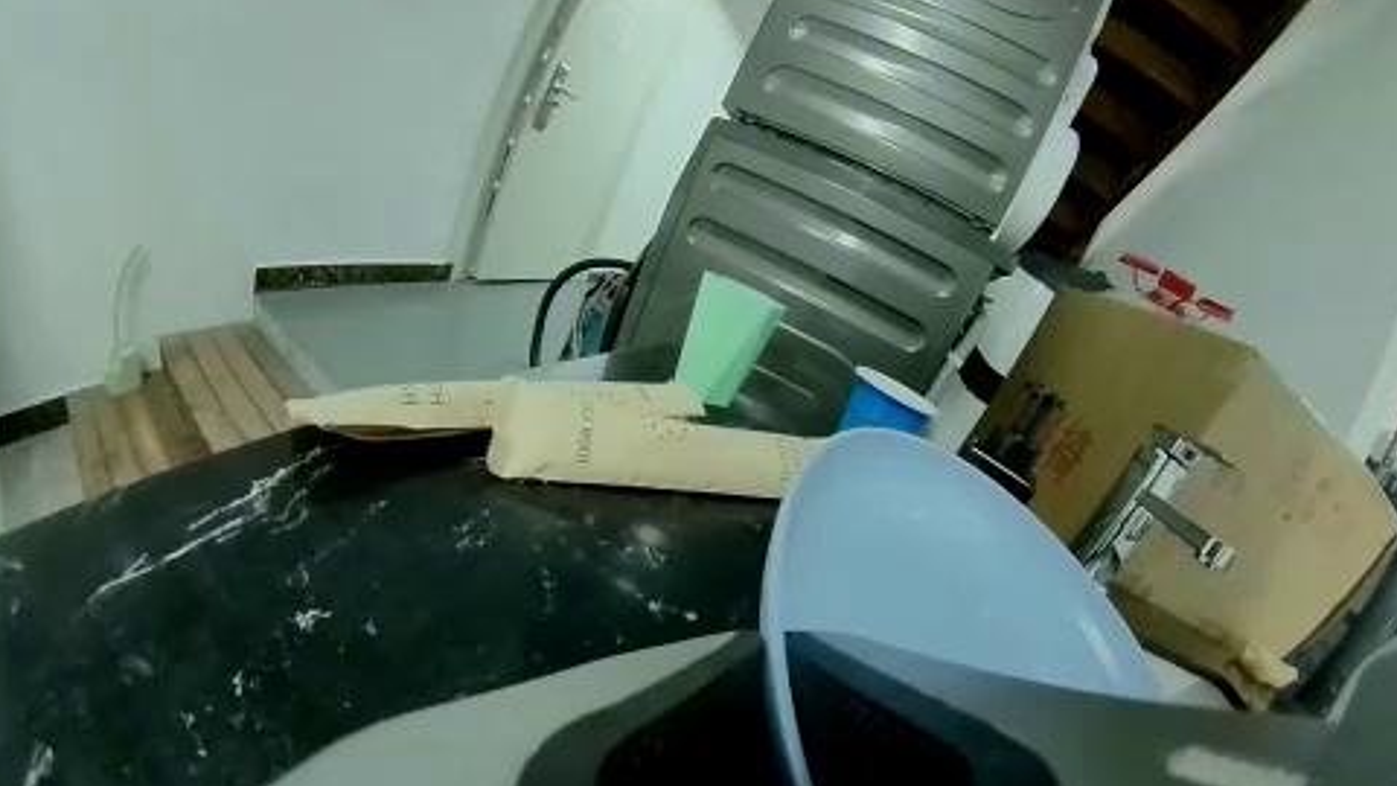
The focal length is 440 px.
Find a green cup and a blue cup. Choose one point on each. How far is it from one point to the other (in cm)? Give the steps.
Green cup: pixel (731, 344), depth ≈ 32.1 cm
Blue cup: pixel (886, 400), depth ≈ 31.7 cm
Difference in the image plane ≈ 12.1 cm
Depth difference = 32.1 - 31.7 = 0.4 cm
Total distance = sqrt(difference in the image plane^2 + depth difference^2) = sqrt(12.1^2 + 0.4^2) = 12.1 cm
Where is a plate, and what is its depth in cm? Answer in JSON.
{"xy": [947, 560], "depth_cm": 19.2}
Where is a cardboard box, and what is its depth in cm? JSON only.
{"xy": [1165, 411], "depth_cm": 39.8}
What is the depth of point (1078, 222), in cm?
174.8
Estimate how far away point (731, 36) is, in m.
2.537
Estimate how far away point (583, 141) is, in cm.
204.6
